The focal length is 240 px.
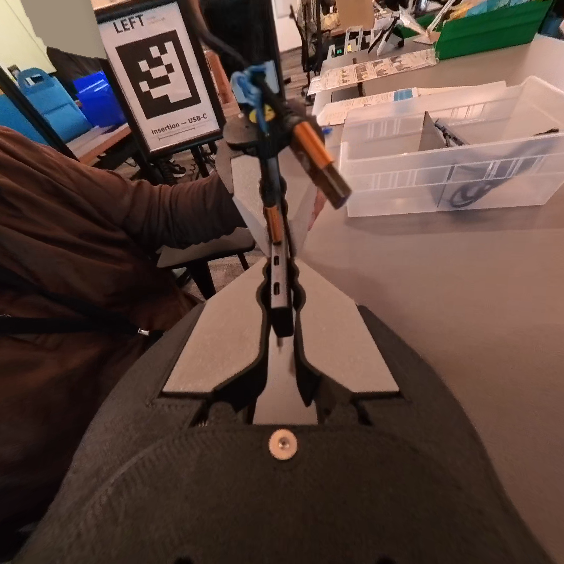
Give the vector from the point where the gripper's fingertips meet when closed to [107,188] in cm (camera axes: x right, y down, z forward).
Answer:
(-26.4, -12.7, 20.6)

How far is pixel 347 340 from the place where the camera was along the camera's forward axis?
80 mm

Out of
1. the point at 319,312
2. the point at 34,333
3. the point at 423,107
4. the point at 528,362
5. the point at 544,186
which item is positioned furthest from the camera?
the point at 423,107

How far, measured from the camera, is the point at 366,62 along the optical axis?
1.104 m

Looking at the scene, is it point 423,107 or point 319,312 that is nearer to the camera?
point 319,312

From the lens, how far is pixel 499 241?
1.018 feet

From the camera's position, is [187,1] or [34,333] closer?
[34,333]

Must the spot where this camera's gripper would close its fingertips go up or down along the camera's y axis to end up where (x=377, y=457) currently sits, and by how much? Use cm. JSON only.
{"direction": "down", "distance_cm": 5.0}

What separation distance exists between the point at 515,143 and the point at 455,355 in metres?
0.258

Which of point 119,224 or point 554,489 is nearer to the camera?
point 554,489

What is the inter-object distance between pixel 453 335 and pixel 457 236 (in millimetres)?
161

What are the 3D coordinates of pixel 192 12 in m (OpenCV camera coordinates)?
(-0.054, -0.163, 0.143)

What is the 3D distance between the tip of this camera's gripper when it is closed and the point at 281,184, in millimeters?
66

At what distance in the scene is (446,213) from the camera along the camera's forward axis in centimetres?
36.4

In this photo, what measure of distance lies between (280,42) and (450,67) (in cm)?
605.0

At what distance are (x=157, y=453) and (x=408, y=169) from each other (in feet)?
1.264

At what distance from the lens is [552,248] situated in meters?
0.286

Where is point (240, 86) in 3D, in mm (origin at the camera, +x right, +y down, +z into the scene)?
(-33, -155, 187)

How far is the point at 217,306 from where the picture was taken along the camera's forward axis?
0.308 ft

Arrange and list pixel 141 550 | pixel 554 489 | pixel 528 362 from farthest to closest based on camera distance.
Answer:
1. pixel 528 362
2. pixel 554 489
3. pixel 141 550

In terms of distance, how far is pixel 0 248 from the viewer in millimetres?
252

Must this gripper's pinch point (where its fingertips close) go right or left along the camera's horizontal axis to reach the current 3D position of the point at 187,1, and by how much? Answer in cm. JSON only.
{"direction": "left", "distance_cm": 21.9}

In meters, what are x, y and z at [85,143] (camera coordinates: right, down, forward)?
(-1.070, -0.756, 1.289)

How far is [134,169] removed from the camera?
2082 mm

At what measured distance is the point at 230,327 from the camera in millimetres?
84

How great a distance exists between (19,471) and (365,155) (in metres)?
0.667

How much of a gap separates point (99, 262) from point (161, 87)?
1.810ft
